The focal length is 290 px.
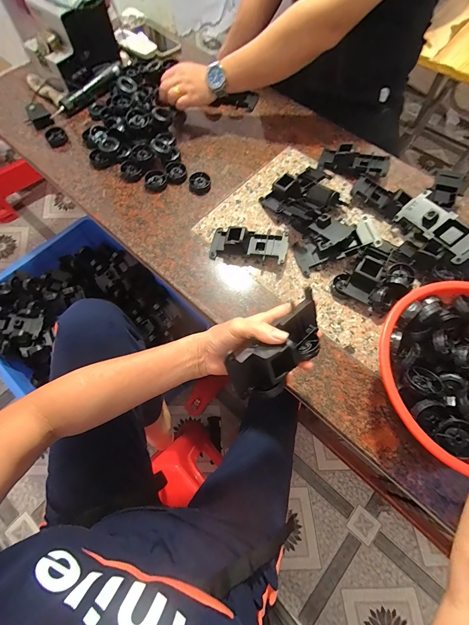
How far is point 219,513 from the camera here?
48.3 cm

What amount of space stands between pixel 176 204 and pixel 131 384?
42.0 centimetres

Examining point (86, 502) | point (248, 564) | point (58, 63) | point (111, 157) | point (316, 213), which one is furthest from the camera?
point (58, 63)

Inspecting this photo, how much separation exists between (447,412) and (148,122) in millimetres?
786

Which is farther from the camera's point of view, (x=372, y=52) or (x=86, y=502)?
(x=372, y=52)

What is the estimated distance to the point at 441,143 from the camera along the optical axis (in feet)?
5.128

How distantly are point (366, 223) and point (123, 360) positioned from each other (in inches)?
18.78

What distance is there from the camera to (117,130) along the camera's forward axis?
663mm

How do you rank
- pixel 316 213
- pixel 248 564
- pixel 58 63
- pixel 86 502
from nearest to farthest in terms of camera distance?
pixel 248 564, pixel 86 502, pixel 316 213, pixel 58 63

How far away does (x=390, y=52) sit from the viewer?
0.670 meters

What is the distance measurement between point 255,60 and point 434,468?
2.621ft

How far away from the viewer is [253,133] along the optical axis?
70.8 centimetres

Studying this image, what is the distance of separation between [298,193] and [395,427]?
46.5cm

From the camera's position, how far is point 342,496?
95.6 centimetres

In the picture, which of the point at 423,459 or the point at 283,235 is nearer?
the point at 423,459

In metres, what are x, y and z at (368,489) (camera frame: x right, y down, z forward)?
(0.448, 0.592, 0.952)

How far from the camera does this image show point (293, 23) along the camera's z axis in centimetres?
53.8

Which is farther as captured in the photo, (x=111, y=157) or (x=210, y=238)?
(x=111, y=157)

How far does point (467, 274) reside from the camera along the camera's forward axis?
505mm

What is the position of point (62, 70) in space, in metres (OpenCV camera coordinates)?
(-0.436, -0.613, 0.722)

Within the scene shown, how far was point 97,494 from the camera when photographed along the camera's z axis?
445 millimetres

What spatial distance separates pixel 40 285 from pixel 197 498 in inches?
29.36

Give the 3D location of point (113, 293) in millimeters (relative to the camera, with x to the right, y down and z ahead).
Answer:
(-376, -59, 889)
